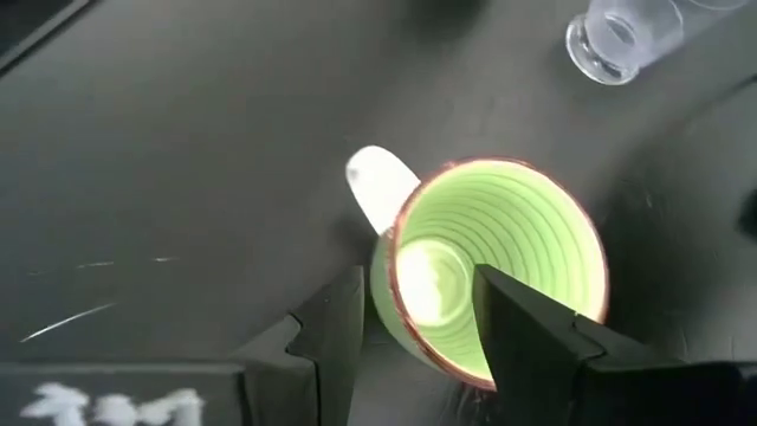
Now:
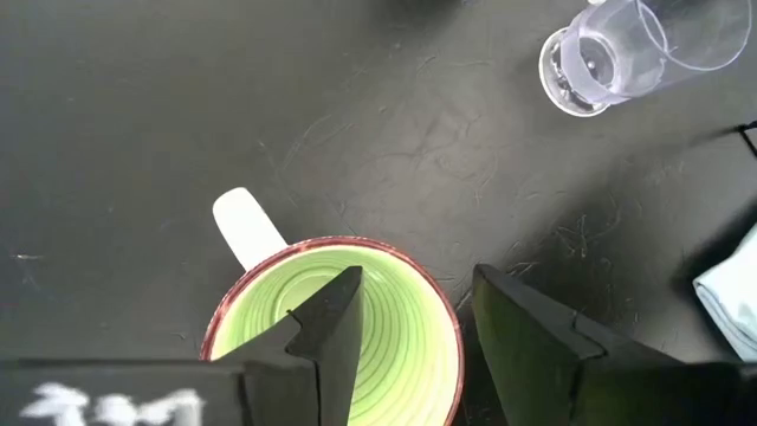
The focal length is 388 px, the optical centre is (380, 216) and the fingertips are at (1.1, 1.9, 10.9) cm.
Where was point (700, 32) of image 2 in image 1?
out of view
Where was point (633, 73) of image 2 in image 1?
[654, 38]
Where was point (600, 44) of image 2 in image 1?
[615, 21]
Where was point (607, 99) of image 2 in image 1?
[636, 63]
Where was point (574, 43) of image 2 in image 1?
[598, 17]
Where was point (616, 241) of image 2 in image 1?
[678, 190]
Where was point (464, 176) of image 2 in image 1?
[524, 148]
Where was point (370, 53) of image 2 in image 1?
[413, 52]
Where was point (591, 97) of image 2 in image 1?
[623, 62]
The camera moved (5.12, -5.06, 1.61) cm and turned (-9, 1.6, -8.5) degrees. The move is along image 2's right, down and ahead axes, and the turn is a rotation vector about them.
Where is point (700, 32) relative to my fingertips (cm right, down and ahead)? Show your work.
Match in image 1: out of view, so can't triangulate
Estimated depth ≈ 22.0 cm
Right of the camera ≈ 18.4 cm
Down from the camera ≈ -10.6 cm
Offset = (right, down, depth) - fingertips = (18.4, -10.6, 22.0) - (1.1, 1.9, 10.9) = (17.3, -12.5, 11.1) cm
Between the fingers? no
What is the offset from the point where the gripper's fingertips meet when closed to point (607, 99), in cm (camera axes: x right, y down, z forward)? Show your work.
Match in image 1: (636, 63)
Lens distortion: small
Corrected for the turn = (636, 63) rotated by (9, -1.6, 8.5) degrees = (663, 34)
Disparity in y = 34 - 99 = -65 px
Pixels from centre = 34 - 216 = -182 px
Depth = (focal length * move down - pixels from centre * move ahead) / disparity = (388 * (-5.06) - (-182) * 1.61) / (-65) = (-1963.28 - (-293.02)) / (-65) = -1670.26 / (-65) = 25.7 cm
Right of the camera ≈ 15.2 cm
Down from the camera ≈ -7.8 cm
Offset = (right, down, depth) - fingertips = (15.2, -7.8, 25.7) - (1.1, 1.9, 10.9) = (14.1, -9.7, 14.8) cm
Between the fingers? no
